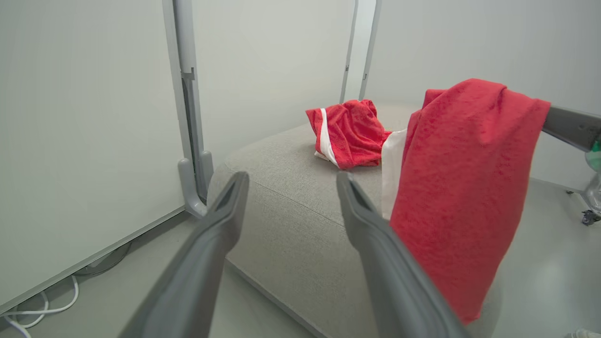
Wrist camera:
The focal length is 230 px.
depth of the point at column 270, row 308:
22.7 inches
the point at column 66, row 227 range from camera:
20.0 inches
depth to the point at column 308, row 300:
16.1 inches
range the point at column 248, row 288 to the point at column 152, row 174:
16.1 inches
